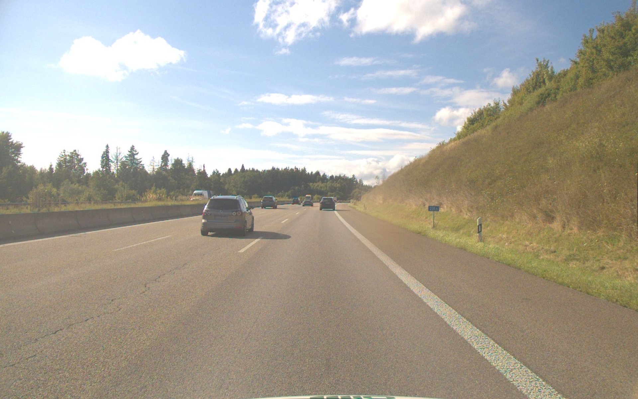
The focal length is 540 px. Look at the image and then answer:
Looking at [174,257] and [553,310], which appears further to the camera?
[174,257]

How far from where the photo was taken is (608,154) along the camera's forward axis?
2198cm

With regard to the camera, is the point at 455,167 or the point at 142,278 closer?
the point at 142,278

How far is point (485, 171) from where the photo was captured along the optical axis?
37597 mm

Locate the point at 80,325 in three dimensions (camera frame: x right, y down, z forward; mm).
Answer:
(-2955, 1485, 6504)

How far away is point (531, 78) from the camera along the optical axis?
62463 millimetres

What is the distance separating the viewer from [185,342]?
18.7 feet

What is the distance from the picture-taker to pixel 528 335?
19.9 feet

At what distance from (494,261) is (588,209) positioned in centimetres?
588

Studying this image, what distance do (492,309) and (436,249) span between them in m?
9.08

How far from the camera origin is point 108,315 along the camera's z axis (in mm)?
7133

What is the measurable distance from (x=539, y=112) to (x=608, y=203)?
31878 millimetres

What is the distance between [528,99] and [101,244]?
5049 cm

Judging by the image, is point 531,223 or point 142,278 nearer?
point 142,278

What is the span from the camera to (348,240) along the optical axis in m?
19.3

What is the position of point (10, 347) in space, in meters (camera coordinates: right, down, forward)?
(-3.20, 1.47, 5.47)

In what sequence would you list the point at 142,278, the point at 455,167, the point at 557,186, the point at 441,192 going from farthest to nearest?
the point at 455,167, the point at 441,192, the point at 557,186, the point at 142,278

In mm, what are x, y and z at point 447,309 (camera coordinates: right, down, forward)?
(1732, 1517, 7543)

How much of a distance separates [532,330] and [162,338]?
429 centimetres

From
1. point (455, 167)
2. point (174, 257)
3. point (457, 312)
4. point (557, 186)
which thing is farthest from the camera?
point (455, 167)

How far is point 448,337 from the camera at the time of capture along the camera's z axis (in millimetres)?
5963

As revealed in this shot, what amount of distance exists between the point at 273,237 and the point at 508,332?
14982 millimetres

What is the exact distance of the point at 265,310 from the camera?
738cm
